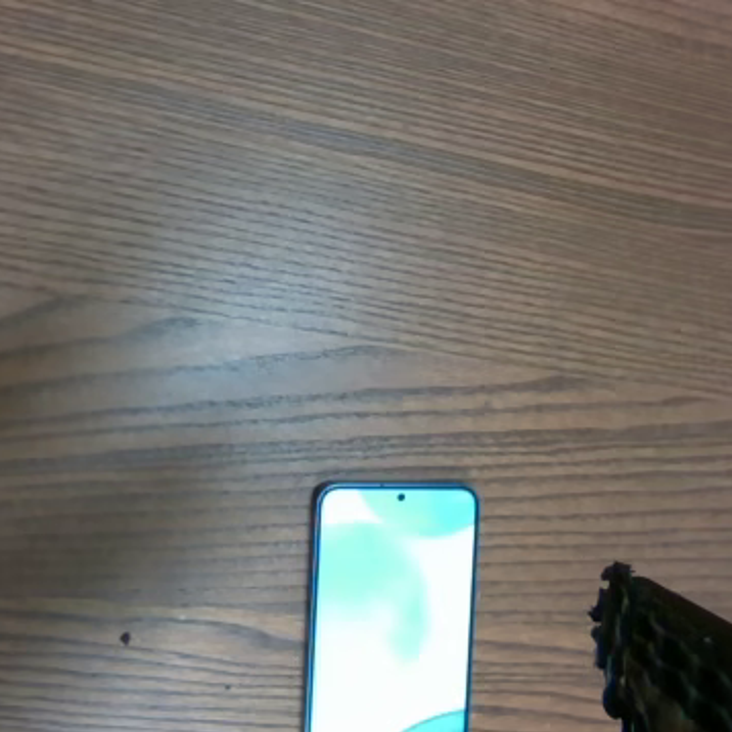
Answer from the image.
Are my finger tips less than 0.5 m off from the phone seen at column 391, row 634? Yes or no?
Yes.
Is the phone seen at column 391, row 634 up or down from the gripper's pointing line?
Down.
